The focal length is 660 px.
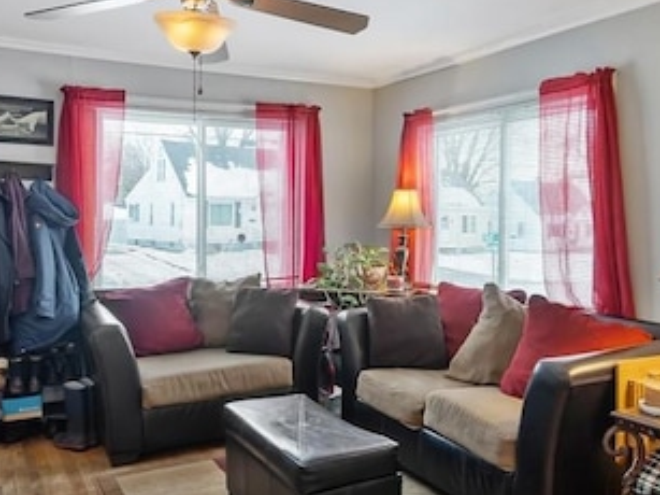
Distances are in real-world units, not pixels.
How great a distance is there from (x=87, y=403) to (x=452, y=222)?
8.29ft

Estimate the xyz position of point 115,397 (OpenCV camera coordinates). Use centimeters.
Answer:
(-110, 76, 340)

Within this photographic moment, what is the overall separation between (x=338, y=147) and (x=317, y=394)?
201cm

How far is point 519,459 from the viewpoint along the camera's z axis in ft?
8.23

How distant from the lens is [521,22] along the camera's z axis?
353cm

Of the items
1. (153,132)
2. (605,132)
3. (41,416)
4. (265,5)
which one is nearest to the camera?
(265,5)

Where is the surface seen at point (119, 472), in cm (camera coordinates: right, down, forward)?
(-105, 113, 334)

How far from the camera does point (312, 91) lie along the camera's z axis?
5.00m

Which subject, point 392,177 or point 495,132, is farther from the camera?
point 392,177

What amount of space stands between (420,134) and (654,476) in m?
2.83

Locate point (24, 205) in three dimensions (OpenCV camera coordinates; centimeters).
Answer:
(-168, -23, 368)

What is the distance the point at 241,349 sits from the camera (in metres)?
4.00

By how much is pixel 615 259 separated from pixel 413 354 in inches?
44.7

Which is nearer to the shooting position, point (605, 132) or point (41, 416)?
point (605, 132)

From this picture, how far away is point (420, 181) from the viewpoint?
4618 millimetres

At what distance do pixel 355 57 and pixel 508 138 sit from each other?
45.6 inches

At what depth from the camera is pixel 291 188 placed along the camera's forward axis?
4.82 meters

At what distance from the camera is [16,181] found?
11.9ft

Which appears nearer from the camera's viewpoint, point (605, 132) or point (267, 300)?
point (605, 132)

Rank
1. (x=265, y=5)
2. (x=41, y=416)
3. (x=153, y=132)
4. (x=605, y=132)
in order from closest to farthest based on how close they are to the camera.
(x=265, y=5) < (x=605, y=132) < (x=41, y=416) < (x=153, y=132)

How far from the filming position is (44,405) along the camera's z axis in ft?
12.4

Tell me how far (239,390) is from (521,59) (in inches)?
98.6

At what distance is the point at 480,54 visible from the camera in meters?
4.11
